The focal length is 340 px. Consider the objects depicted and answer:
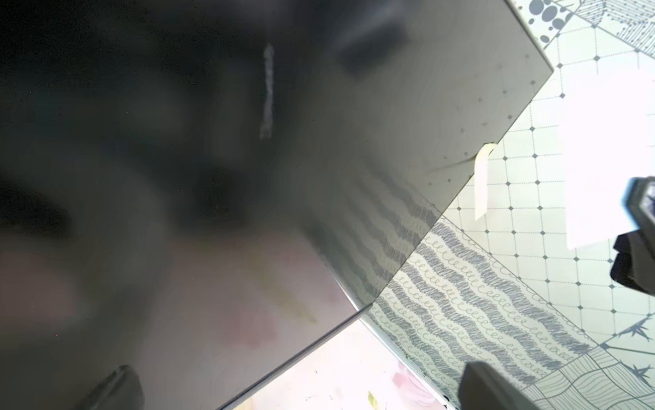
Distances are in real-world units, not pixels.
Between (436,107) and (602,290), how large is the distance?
0.554 m

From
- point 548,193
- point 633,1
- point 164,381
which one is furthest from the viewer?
point 548,193

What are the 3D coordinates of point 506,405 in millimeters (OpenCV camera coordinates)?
(40, 42, 81)

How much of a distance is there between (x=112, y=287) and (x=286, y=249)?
0.089m

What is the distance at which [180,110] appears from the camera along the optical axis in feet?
0.271

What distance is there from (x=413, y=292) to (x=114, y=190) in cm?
71.7

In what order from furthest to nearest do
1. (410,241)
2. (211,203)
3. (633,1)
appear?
(633,1) → (410,241) → (211,203)

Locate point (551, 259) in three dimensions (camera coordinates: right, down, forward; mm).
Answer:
(366, 83, 592)

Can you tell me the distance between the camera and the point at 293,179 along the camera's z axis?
5.53 inches

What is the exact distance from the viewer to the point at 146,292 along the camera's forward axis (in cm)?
12.0

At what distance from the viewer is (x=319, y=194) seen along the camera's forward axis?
16.6 centimetres

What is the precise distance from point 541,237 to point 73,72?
0.666 m

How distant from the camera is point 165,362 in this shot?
168 millimetres

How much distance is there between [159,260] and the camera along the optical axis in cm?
11.4

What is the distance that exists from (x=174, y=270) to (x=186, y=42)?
0.081 meters

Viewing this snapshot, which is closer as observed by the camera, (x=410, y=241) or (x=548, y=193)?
(x=410, y=241)

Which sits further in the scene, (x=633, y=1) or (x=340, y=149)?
(x=633, y=1)

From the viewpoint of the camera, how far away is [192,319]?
15.9cm

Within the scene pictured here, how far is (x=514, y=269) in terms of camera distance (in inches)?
24.63

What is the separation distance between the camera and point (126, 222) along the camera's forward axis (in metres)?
0.094

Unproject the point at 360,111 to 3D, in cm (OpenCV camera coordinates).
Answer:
(1.3, -3.7, 14.2)

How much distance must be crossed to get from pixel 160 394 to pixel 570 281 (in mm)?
632

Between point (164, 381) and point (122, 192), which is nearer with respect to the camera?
point (122, 192)
